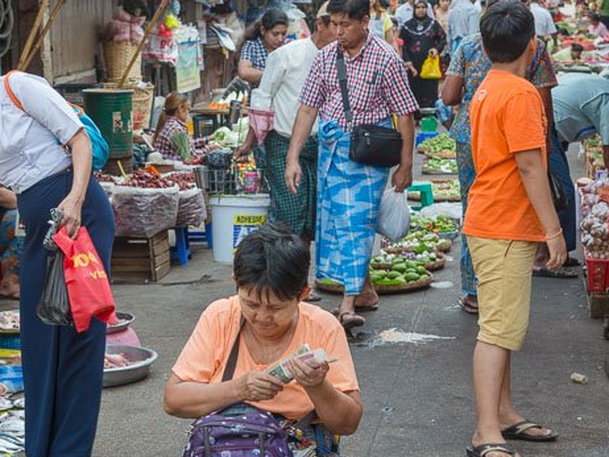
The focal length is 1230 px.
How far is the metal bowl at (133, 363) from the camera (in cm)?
673.4
